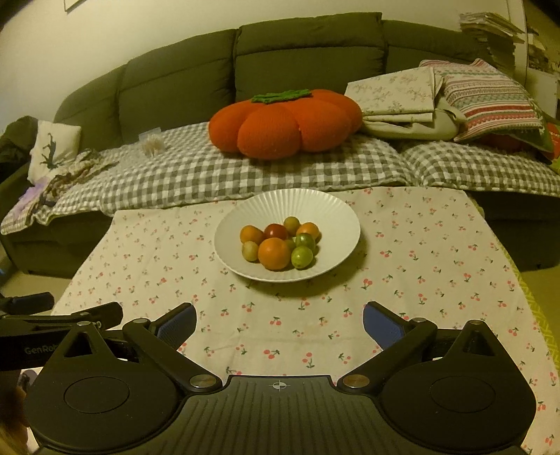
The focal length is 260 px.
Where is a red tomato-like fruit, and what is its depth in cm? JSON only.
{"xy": [275, 229], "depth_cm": 38.4}
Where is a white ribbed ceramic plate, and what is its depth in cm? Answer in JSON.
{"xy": [337, 222], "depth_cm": 38.9}
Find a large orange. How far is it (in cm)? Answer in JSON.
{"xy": [275, 254], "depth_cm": 32.1}
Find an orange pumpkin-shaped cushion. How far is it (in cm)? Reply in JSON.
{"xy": [271, 125], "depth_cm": 46.6}
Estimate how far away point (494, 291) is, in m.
0.266
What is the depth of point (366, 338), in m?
0.264
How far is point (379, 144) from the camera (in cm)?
57.1
